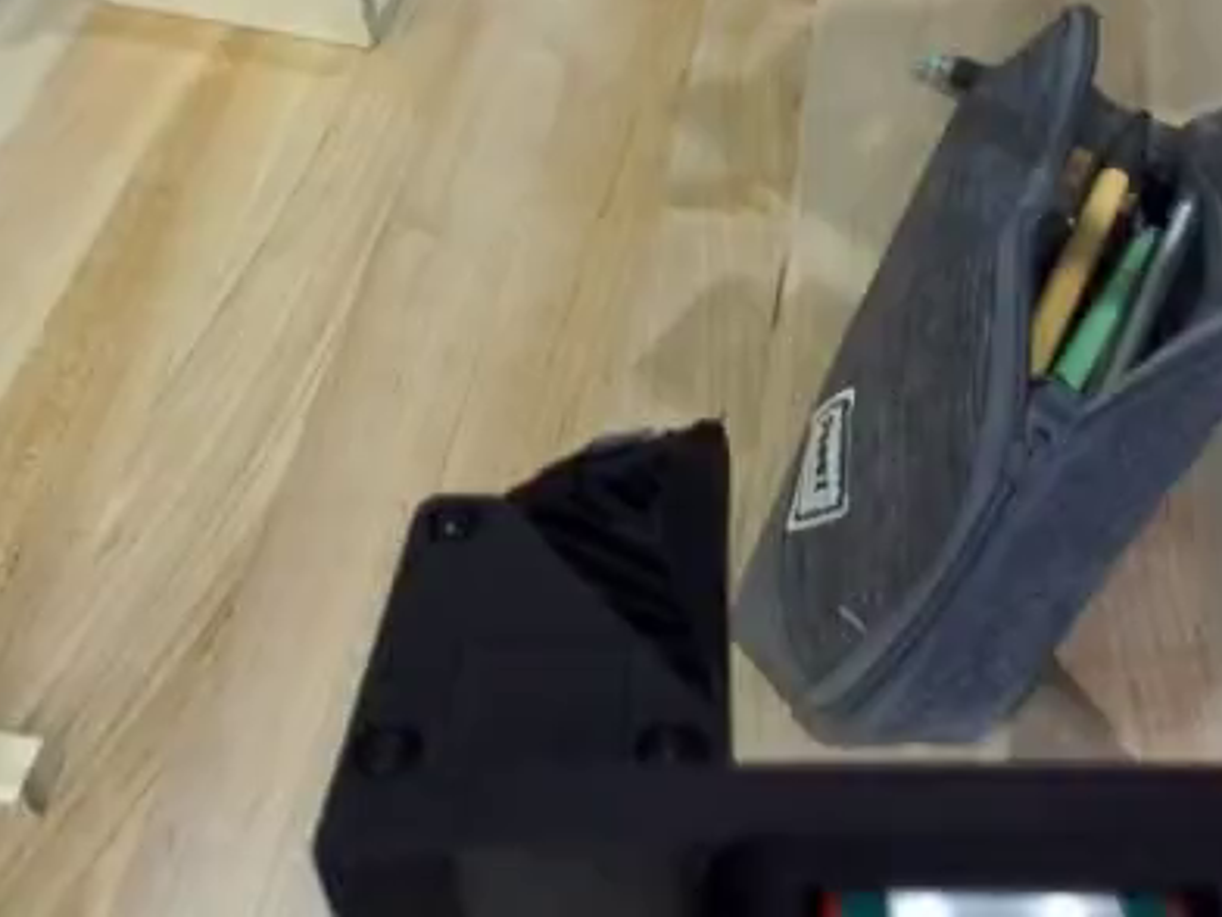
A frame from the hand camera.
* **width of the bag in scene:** 9.3 cm
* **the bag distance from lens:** 25.0 cm
